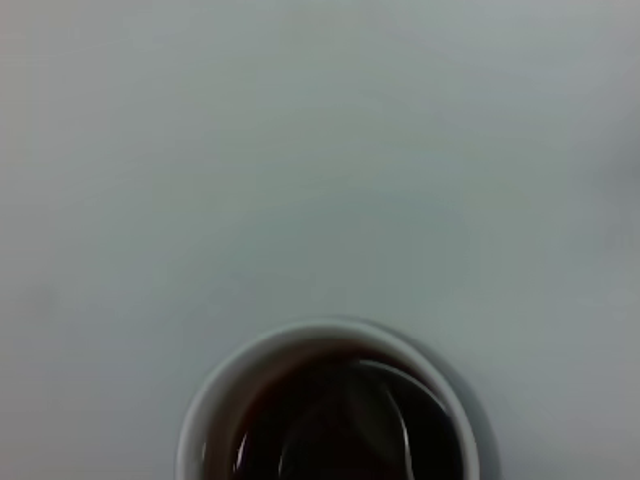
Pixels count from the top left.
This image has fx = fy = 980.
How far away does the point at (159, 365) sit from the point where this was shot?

36.1 centimeters

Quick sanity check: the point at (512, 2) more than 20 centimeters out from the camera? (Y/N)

Y

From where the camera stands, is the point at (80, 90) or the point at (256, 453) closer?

The point at (256, 453)

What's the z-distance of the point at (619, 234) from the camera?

35.0 centimeters

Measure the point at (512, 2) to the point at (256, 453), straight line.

19.1 centimeters

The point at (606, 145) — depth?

35.8 centimeters

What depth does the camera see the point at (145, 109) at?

38.8 centimeters

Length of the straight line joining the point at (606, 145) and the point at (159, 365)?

17.8 centimeters

